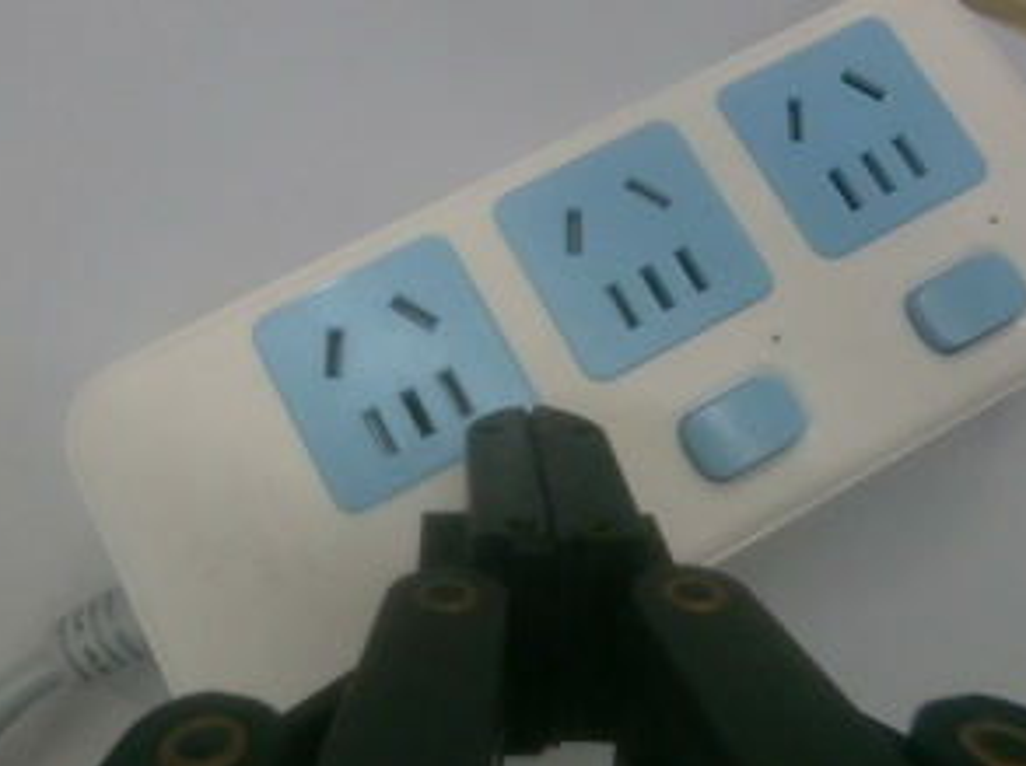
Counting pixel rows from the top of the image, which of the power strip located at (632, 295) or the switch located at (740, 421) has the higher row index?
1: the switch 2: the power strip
1
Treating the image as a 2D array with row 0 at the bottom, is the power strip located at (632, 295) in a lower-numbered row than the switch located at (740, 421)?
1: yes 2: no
2
